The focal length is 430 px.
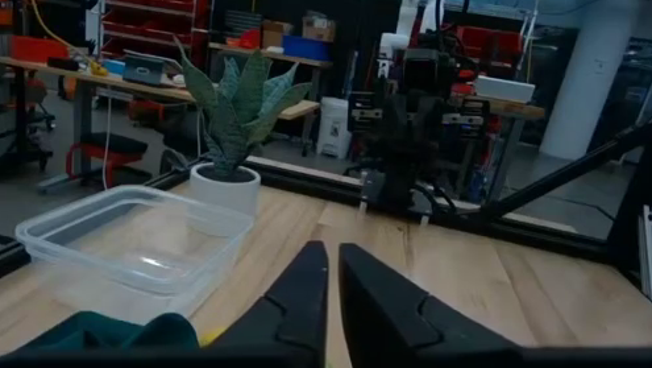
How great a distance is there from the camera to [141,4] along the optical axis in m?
4.655

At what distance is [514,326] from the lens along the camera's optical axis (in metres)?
0.482

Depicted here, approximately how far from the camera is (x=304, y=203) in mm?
740

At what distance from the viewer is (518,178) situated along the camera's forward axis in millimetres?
4423

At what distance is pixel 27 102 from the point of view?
2979 millimetres

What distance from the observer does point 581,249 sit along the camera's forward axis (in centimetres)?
73.2

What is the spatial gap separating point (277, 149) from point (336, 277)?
12.027ft

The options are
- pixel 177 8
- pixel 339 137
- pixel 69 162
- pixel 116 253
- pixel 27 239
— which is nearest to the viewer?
pixel 27 239

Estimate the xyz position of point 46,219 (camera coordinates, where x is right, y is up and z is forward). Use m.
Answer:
(-0.259, -0.033, 0.373)

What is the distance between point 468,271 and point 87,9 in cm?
361.0

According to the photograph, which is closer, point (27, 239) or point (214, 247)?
point (27, 239)

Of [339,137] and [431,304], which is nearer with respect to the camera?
[431,304]

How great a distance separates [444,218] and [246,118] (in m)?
0.396

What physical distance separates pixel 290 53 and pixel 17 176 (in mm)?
2813

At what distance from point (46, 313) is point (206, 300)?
14.0 cm

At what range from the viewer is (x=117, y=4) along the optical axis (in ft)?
15.331

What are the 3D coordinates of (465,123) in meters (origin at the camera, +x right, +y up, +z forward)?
(0.186, 0.081, 0.587)

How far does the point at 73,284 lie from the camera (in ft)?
1.282

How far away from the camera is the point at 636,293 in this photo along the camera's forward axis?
635mm

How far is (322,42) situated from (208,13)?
1.427 metres

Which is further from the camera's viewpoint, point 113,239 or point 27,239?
point 113,239

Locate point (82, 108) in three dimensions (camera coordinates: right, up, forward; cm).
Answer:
(-173.5, 53.5, 290.5)

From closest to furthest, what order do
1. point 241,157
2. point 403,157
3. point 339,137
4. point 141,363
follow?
1. point 141,363
2. point 241,157
3. point 403,157
4. point 339,137
